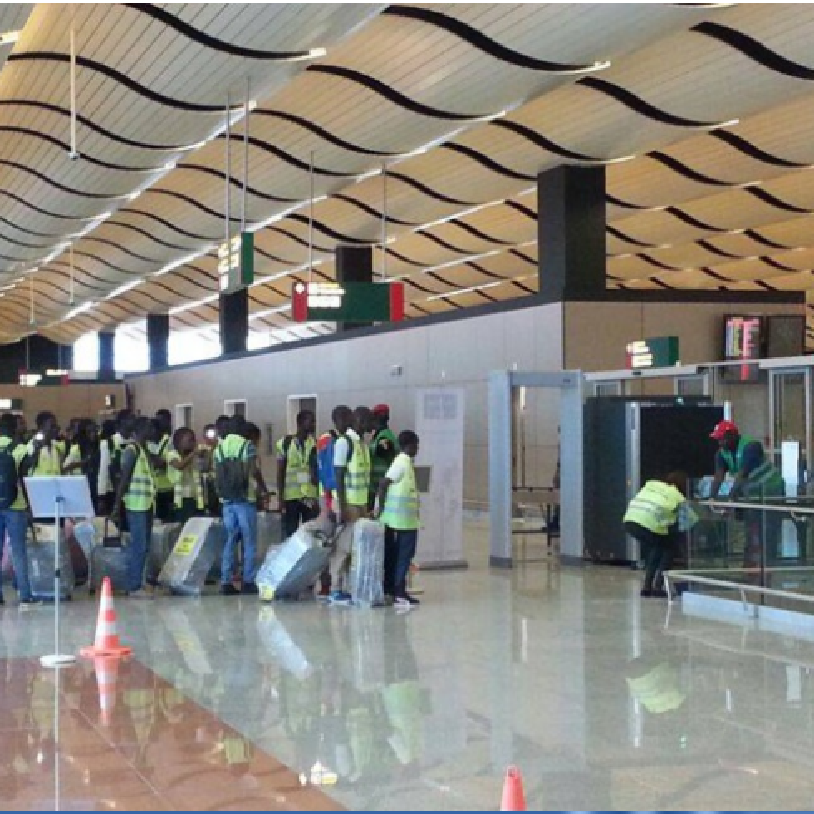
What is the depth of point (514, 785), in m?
4.598
